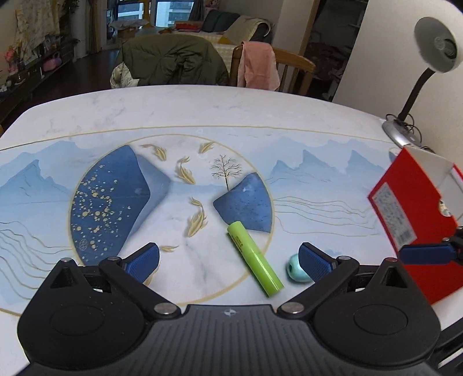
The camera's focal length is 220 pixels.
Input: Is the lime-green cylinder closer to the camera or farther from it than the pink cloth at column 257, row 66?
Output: closer
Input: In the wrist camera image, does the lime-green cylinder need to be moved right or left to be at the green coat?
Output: left
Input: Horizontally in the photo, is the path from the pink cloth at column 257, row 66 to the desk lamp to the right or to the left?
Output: right
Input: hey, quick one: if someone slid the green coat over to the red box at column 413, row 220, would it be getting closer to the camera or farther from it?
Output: closer
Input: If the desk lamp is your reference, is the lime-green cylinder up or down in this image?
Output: down
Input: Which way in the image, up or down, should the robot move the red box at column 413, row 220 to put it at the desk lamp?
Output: up
